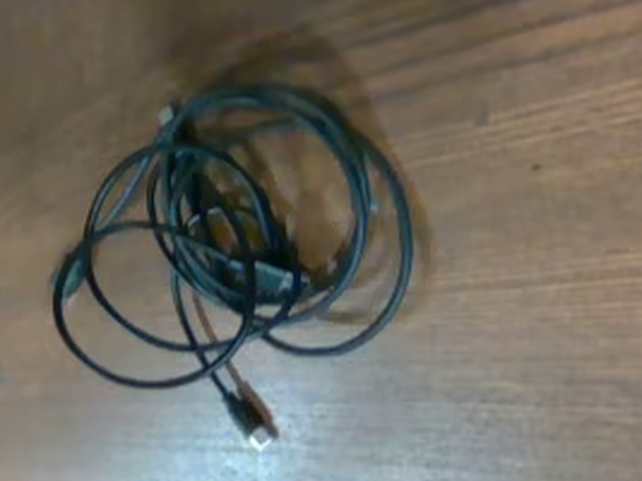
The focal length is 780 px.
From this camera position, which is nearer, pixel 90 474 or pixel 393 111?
pixel 393 111

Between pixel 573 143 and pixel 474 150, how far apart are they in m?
0.032

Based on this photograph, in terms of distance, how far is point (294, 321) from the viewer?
307mm

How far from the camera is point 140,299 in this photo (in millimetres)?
376

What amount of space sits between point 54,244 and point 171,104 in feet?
0.404

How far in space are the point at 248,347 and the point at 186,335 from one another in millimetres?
34

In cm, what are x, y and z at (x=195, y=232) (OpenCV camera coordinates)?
(-5.4, -0.3, 33.2)

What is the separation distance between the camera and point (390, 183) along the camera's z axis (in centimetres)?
27.7

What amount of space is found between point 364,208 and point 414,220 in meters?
0.018

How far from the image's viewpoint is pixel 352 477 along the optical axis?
1.044ft

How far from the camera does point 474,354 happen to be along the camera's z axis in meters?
0.272

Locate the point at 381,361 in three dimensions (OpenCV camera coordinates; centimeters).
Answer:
(2.3, 4.7, 29.8)

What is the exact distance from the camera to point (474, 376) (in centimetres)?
27.4

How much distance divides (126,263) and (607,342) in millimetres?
227

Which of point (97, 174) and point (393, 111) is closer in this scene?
point (393, 111)

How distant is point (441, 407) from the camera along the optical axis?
0.285 metres

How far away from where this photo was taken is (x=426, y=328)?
282mm

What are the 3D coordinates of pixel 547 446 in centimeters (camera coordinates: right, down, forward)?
(7.6, 7.0, 26.3)

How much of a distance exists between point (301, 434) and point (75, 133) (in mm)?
181

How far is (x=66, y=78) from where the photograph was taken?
0.374 metres

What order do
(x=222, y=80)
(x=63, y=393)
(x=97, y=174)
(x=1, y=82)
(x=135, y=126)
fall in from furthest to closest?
1. (x=63, y=393)
2. (x=1, y=82)
3. (x=97, y=174)
4. (x=135, y=126)
5. (x=222, y=80)

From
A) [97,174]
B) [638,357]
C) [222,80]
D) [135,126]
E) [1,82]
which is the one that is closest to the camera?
[638,357]

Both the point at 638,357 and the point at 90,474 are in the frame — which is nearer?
the point at 638,357
